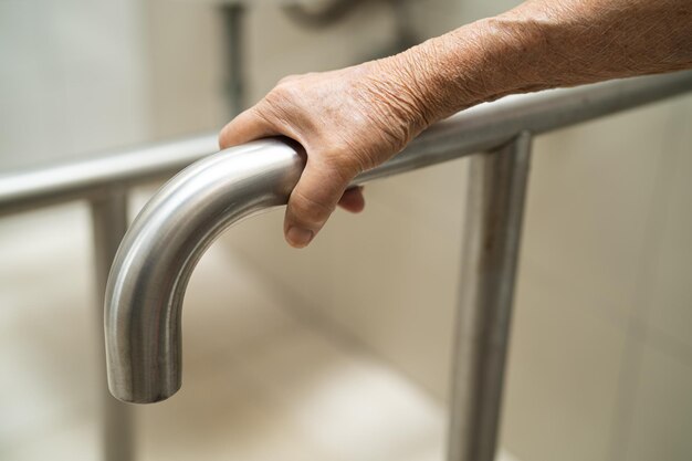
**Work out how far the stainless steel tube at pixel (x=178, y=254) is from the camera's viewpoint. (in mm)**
636

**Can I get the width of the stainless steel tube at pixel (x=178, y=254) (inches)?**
1.5

